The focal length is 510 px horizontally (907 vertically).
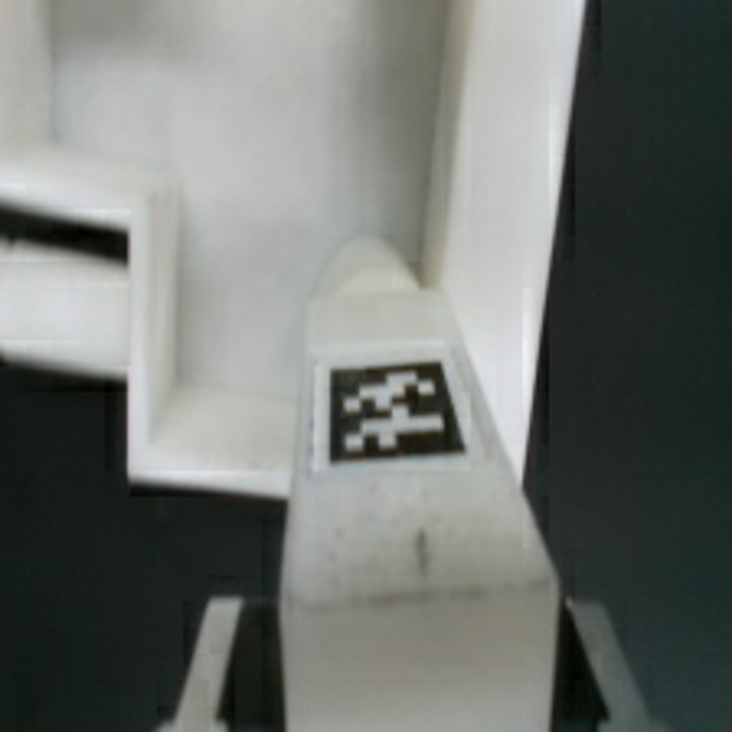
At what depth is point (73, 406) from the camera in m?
0.14

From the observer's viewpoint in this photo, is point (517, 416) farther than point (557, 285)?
No

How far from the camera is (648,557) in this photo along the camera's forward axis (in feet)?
0.54

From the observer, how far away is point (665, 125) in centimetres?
14.4

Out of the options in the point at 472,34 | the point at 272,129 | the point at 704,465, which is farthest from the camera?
the point at 704,465

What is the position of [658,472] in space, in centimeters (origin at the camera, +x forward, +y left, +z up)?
(16.0, -8.8, -1.9)

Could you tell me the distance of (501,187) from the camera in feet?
0.38

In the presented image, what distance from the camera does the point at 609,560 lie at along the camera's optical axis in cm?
16.2

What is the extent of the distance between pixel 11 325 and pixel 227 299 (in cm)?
4.9

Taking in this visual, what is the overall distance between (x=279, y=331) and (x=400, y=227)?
0.121 ft

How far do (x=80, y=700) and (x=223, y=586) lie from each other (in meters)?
0.05

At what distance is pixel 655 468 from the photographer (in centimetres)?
15.9

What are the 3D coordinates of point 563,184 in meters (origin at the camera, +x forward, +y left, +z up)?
(0.144, -0.054, 0.027)

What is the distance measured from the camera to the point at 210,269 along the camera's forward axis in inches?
5.42

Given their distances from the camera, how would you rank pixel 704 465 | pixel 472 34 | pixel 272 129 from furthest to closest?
pixel 704 465
pixel 272 129
pixel 472 34

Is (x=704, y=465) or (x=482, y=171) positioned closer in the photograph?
(x=482, y=171)

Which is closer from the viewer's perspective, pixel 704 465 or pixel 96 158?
pixel 96 158

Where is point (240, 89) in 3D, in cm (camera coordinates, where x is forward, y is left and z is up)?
(13.2, 3.3, 3.9)

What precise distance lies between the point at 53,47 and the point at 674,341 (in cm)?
17.4

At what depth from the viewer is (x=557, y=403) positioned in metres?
0.15

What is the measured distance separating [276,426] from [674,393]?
119 millimetres

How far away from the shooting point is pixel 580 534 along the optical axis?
0.16m

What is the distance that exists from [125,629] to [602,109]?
158mm
